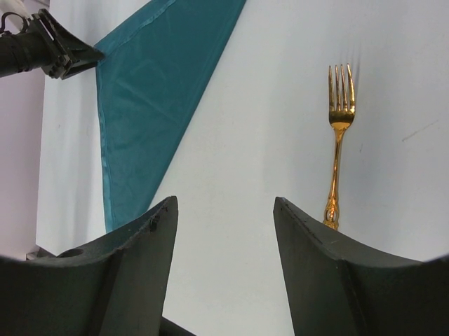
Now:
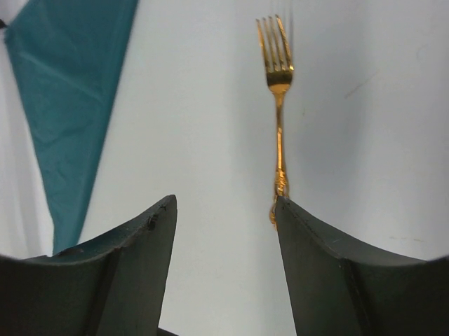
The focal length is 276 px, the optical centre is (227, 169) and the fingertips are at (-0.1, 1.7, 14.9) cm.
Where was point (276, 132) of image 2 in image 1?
[333, 164]
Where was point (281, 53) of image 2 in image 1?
[346, 96]
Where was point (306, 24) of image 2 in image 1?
[372, 75]
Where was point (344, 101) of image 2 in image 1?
[400, 144]
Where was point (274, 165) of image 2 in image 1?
[328, 193]
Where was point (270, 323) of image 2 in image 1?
out of view
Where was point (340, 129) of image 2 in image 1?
[394, 168]
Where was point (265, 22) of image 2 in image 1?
[336, 68]
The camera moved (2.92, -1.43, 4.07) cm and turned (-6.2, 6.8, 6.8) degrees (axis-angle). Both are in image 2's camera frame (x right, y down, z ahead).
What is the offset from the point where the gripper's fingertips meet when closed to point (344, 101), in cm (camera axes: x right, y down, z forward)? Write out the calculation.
Same point in image 1: (400, 144)
Lens distortion: small, but the parallax is too slight for a reliable depth
Estimated depth ≈ 23.2 cm
Right of the camera ≈ 9.9 cm
Down from the camera ≈ -5.9 cm
Offset = (right, down, depth) - fingertips = (9.9, -5.9, 23.2) - (-0.1, 1.7, 14.9) = (10.0, -7.6, 8.3) cm
If I closed now, would that point be between the fingertips? no
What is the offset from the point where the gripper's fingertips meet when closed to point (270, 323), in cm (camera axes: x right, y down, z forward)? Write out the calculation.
Same point in image 1: out of view, so can't triangulate
Estimated depth ≈ 29.8 cm
Right of the camera ≈ 4.7 cm
Down from the camera ≈ 16.8 cm
Offset = (right, down, depth) - fingertips = (4.7, 16.8, 29.8) - (-0.1, 1.7, 14.9) = (4.8, 15.1, 14.9) cm
If I closed now, would that point be between the fingertips? no
